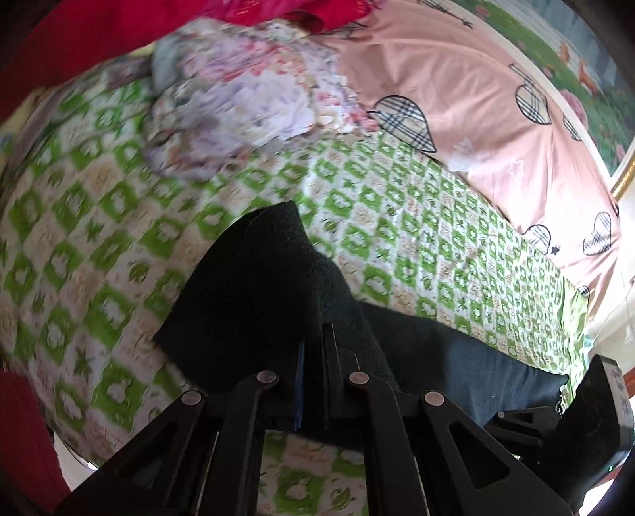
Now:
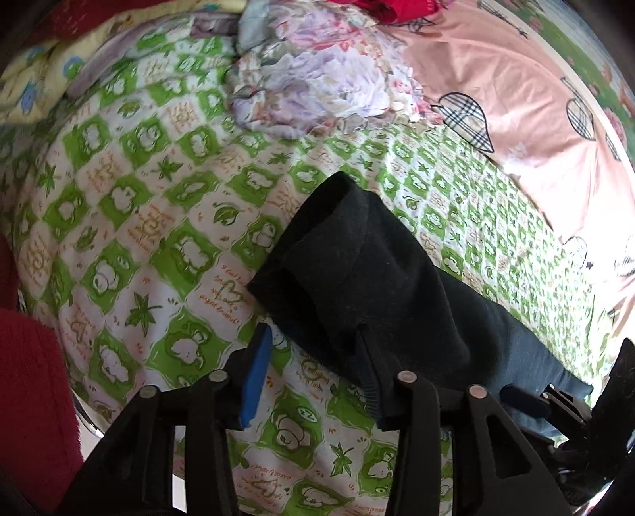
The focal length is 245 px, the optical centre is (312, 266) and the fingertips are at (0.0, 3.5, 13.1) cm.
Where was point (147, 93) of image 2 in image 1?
[69, 159]
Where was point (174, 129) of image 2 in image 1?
[95, 192]
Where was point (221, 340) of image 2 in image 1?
[141, 383]
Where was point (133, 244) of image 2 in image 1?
[71, 305]
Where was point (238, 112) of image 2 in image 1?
[153, 161]
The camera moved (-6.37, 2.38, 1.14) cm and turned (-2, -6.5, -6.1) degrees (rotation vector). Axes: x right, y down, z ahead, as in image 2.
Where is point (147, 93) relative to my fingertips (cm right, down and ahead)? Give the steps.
Match in image 1: (69, 159)
Lens distortion: too large to triangulate
Estimated depth ≈ 14.7 cm
Right of the camera ≈ -15.6 cm
Down from the camera ≈ -16.4 cm
Offset = (right, down, depth) − fingertips = (-15.6, -16.4, 14.7) − (0.0, 3.5, 13.1) = (-15.6, -19.9, 1.6) cm
Between the fingers? no
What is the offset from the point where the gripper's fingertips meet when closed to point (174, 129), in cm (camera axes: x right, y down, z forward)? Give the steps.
Match in image 1: (95, 192)
Lens distortion: significant, but it mostly cancels in the depth
Corrected for the turn = (95, 192) rotated by (2, 6.5, 6.1) degrees = (147, 170)
Shift in y = 170 − 129 = 41 px
Pixels from centre = 170 − 266 = -96 px
Depth = (focal length × move down − pixels from centre × move ahead) ÷ shift = (245 × 2.38 − (-96) × 1.14) ÷ 41 = (583.1 − (-109.44)) ÷ 41 = 692.54 ÷ 41 = 16.9 cm
Right of the camera ≈ -12.3 cm
Down from the camera ≈ -12.3 cm
Offset = (right, down, depth) − fingertips = (-12.3, -12.3, 16.9) − (0.0, 3.5, 13.1) = (-12.3, -15.8, 3.8) cm
Between the fingers? no
